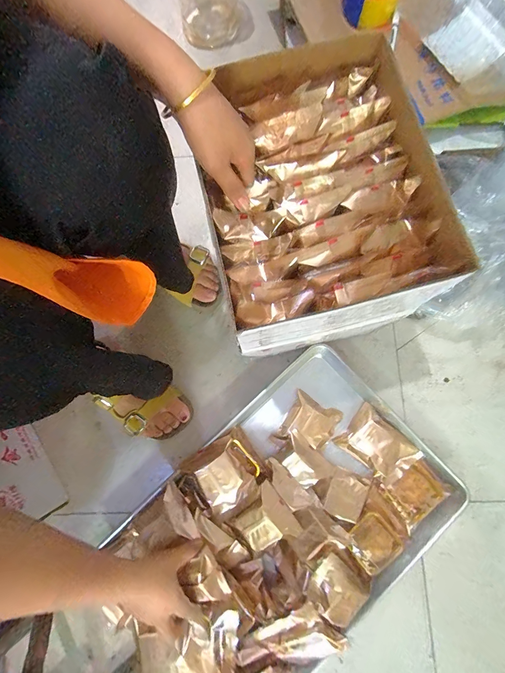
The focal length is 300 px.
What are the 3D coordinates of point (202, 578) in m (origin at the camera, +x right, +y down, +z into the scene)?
(-0.081, 0.392, 0.488)

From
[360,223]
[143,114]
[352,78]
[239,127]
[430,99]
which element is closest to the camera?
[143,114]

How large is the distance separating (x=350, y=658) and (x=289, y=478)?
0.338m

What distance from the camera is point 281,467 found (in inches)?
22.64

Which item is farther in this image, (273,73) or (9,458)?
(9,458)

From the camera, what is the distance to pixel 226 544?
0.542m

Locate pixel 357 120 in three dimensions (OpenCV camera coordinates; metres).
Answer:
(0.150, -0.310, 0.434)

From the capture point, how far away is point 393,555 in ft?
1.803

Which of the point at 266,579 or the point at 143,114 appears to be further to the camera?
the point at 266,579

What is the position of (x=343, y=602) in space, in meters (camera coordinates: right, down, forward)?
(0.152, 0.445, 0.504)

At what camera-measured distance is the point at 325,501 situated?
0.573 meters

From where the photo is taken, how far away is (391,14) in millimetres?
611

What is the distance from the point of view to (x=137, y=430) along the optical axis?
0.575 m

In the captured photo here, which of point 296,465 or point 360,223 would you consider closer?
point 360,223

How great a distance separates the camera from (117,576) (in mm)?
375

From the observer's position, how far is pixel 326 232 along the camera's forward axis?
1.295 feet

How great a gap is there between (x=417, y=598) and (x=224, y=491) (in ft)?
1.357

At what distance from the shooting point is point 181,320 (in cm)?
68.2

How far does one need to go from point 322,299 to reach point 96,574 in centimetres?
42.2

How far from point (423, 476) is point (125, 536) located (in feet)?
1.856

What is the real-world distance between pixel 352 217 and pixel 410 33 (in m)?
0.542

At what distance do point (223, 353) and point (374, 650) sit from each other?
0.624 meters

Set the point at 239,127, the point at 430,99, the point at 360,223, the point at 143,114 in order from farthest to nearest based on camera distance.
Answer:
the point at 430,99 > the point at 360,223 > the point at 239,127 > the point at 143,114
